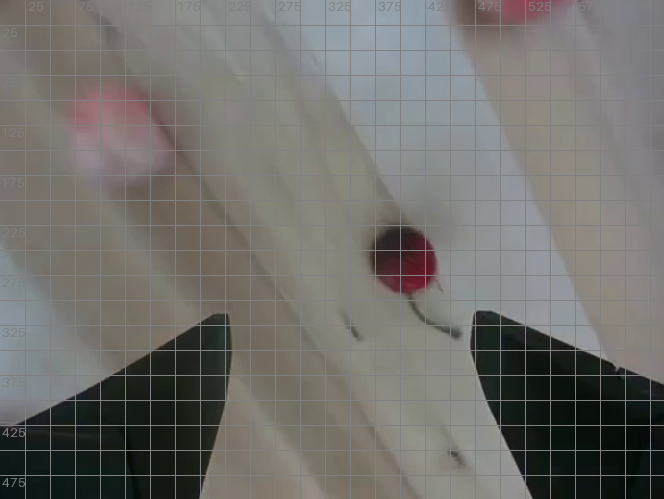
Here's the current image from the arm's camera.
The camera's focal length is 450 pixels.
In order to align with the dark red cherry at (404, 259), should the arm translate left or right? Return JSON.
{"answer": "right"}
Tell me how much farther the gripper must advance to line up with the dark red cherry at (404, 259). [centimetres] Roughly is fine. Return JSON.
{"answer_cm": 5}
